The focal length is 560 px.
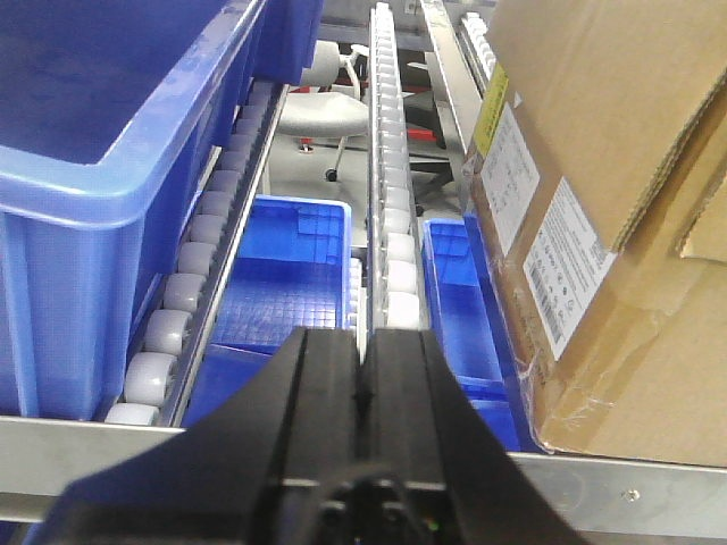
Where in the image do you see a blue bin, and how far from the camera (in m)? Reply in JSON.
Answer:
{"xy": [101, 170], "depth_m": 0.188}

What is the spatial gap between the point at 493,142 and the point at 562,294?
0.18m

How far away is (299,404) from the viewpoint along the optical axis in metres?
0.09

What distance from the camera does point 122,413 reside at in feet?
0.98

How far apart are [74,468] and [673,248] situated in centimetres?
29.9

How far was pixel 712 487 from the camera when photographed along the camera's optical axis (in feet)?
0.98

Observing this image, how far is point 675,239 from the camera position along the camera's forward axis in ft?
0.65

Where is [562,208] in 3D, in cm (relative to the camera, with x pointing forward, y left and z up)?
(27.6, -10.4, 1.9)

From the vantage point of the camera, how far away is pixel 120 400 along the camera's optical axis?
1.007ft

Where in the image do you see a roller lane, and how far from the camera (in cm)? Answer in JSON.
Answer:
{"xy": [392, 226], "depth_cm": 44.4}

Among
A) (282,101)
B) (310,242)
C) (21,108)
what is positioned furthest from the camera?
(310,242)

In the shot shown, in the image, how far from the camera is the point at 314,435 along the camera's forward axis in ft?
0.28

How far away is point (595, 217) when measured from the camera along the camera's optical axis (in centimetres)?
23.2

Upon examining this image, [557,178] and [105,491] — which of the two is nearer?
[105,491]

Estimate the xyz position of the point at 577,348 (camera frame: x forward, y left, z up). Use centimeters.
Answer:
(25.2, -10.1, -4.5)

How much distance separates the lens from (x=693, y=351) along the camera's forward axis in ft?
0.78

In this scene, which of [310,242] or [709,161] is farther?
[310,242]

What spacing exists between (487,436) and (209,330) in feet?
1.06

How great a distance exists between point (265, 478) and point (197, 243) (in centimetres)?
37.7
